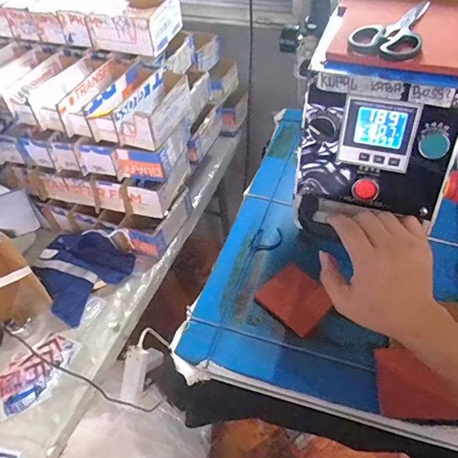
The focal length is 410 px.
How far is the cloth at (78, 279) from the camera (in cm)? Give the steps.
Edge pixels: (60, 320), (131, 252)
True size across the line of sight ≈ 19.5 cm
Apparent size = √((131 - 60)² + (320 - 252)²) = 98 px
Depth = focal length · true size / apparent size = 410 · 19.5 / 98 = 81.6 cm
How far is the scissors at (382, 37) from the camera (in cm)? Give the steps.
Edge pixels: (347, 40), (429, 6)
True size across the line of sight ≈ 9.6 cm
Apparent size = √((429 - 347)² + (40 - 6)²) = 89 px
Depth = focal length · true size / apparent size = 410 · 9.6 / 89 = 44.2 cm
